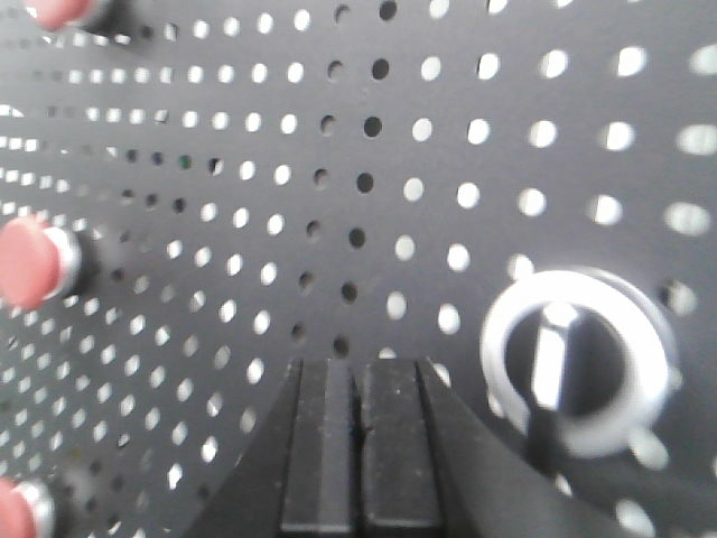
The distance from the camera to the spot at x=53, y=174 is 0.260 m.
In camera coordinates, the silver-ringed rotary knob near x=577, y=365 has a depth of 0.114 m.
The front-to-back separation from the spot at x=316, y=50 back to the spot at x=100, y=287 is 0.063 m.
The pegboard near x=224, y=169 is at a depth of 0.196 m.
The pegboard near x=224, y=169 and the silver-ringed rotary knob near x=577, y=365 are 0.134 m apart.
